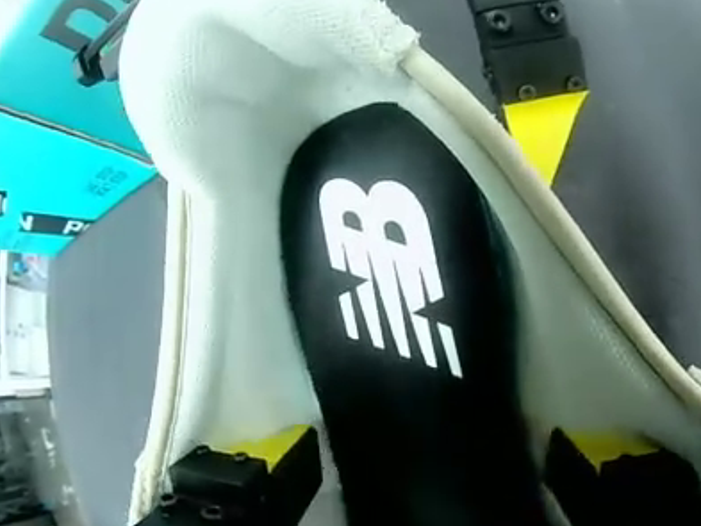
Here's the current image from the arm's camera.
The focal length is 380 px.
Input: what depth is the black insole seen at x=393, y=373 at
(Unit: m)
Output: roughly 0.101 metres
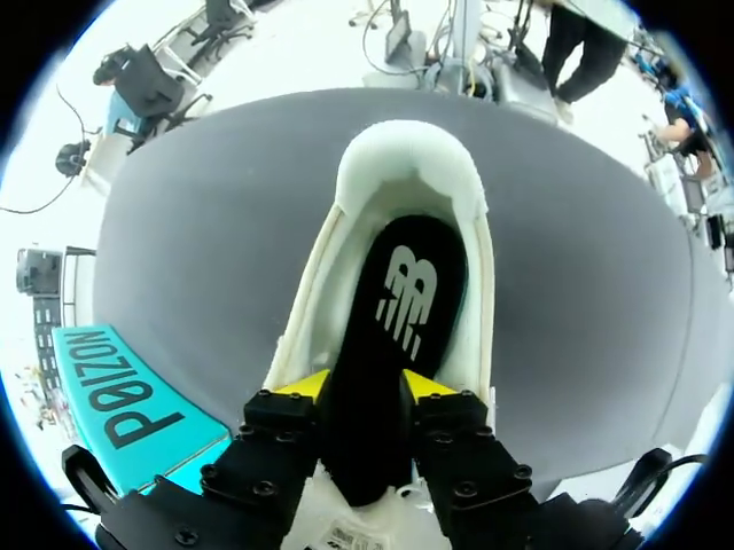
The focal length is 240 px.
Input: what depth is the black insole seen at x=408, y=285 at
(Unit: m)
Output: roughly 0.126 metres
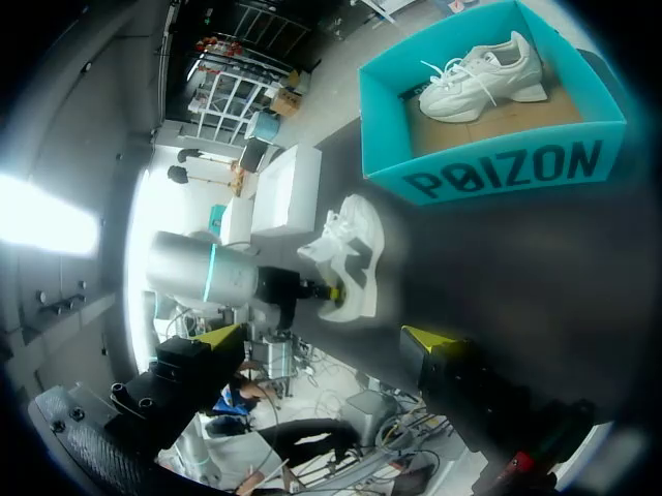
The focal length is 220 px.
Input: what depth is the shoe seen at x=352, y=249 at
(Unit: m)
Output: roughly 0.452 metres
